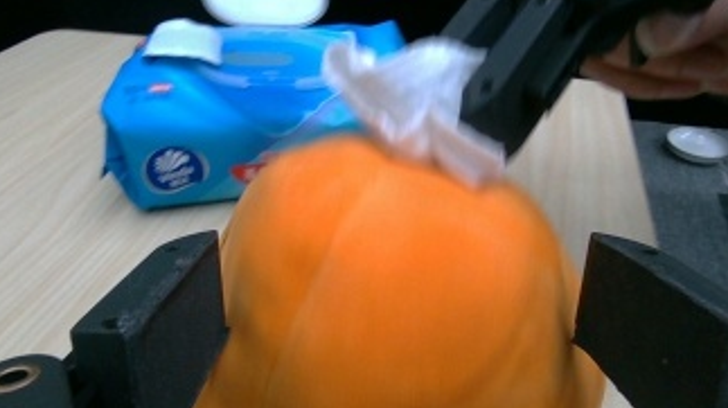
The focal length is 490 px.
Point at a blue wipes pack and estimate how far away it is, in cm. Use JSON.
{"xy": [219, 116], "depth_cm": 26.9}
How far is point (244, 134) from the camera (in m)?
0.271
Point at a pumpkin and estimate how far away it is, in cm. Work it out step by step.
Pixel: (388, 330)
Edge pixels: (226, 317), (573, 317)
Apparent size = 573 - 226 = 347 px
Real size ≈ 6.9 cm
Depth = focal length × real size / apparent size = 490 × 6.9 / 347 = 9.7 cm
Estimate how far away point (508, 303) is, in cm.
9.8
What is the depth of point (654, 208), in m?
1.257
